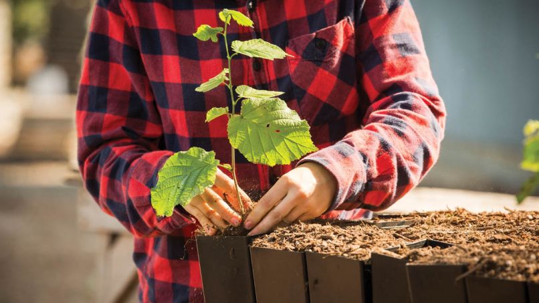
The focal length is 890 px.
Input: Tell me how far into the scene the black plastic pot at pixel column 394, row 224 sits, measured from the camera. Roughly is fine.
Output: Approximately 124 cm.
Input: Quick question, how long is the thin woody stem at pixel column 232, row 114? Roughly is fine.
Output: My estimate is 26 cm.
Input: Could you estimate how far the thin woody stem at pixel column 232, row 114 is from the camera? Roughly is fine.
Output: Maybe 120 cm.
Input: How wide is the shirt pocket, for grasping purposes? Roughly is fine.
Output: I'd put it at 10 cm.
